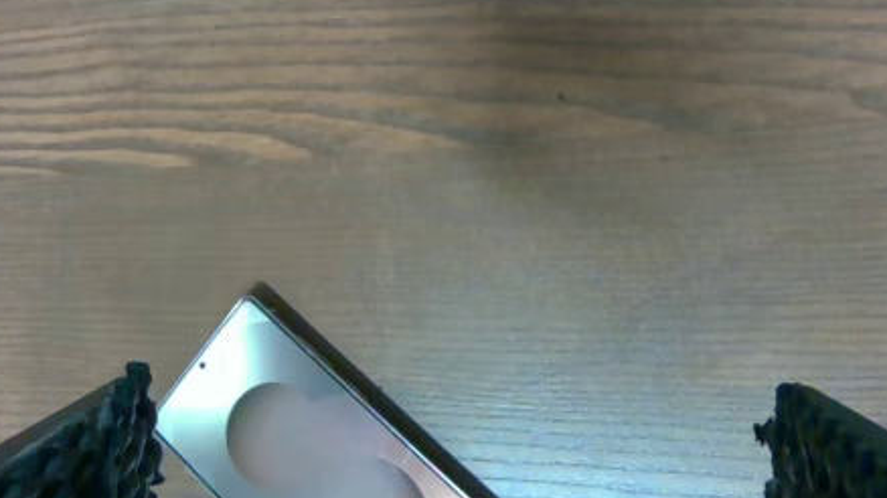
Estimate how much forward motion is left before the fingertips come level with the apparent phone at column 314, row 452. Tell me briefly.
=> 132 millimetres.
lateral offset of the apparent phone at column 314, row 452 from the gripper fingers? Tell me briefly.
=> Best guess: 70 millimetres to the left.
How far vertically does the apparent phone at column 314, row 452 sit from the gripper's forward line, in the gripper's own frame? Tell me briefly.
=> Nudge it 153 millimetres down.
